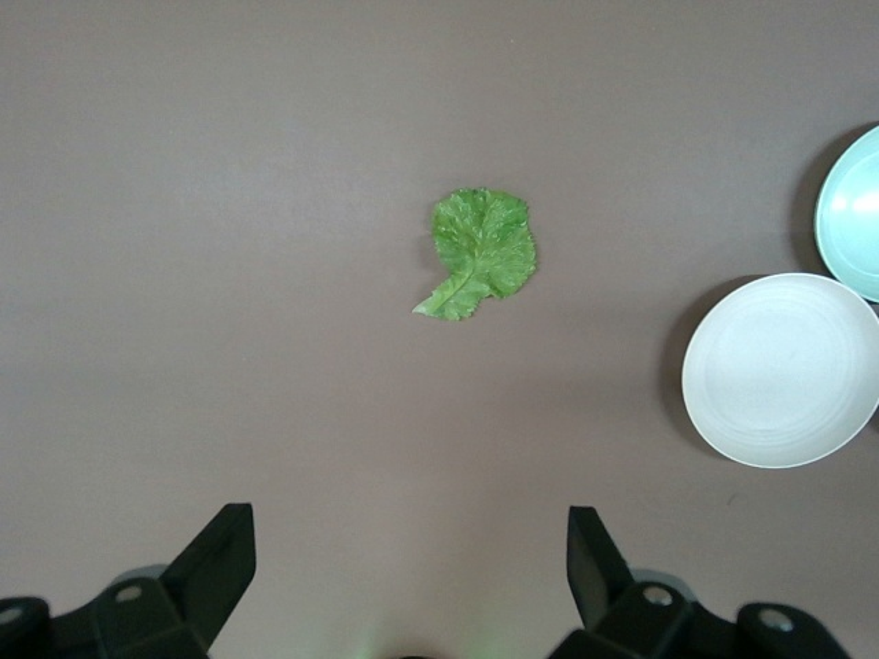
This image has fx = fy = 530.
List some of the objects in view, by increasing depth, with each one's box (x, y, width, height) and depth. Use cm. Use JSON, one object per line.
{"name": "white plate", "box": [816, 128, 63, 174], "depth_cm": 57.5}
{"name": "green lettuce leaf", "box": [413, 188, 124, 132], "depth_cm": 59.8}
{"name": "white plate", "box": [683, 273, 196, 195], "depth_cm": 60.8}

